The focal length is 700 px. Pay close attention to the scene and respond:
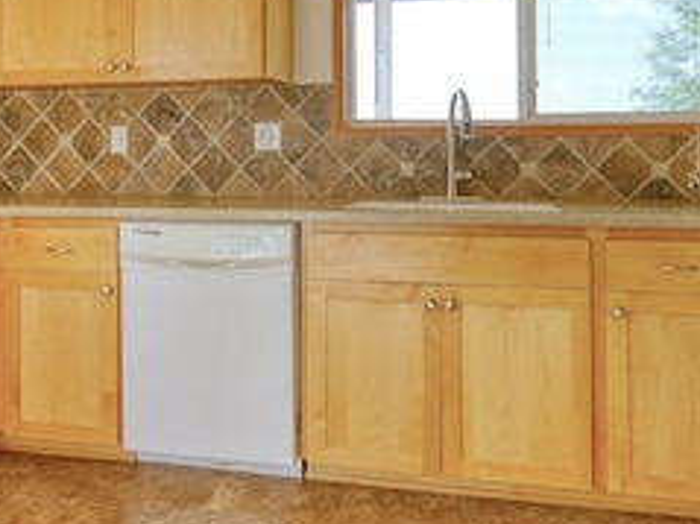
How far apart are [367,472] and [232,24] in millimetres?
1576

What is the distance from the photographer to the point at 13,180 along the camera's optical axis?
9.82 ft

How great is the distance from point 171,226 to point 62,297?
482mm

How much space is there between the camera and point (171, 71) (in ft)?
8.18

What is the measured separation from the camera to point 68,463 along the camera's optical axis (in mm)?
2543

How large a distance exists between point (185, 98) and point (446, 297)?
1.38 meters

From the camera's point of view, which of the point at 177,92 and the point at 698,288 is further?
the point at 177,92

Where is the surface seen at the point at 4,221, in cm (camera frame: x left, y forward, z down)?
(121, 246, -16)

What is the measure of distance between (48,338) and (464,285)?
1.44 metres

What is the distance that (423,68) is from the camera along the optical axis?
2.66 metres

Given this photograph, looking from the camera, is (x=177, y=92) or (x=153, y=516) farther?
(x=177, y=92)

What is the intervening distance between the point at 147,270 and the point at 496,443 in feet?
4.05

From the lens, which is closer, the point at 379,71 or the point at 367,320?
the point at 367,320

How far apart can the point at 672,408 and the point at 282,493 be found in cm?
120

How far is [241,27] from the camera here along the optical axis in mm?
2409

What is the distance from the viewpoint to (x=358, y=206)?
2.34 meters

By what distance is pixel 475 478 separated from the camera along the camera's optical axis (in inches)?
88.8

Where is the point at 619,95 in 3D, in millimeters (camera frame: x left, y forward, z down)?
(-992, 2511, -630)

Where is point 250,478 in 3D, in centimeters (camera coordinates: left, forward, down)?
(32, 242, 68)

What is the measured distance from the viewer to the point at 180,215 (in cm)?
228

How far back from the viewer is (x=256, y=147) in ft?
9.12
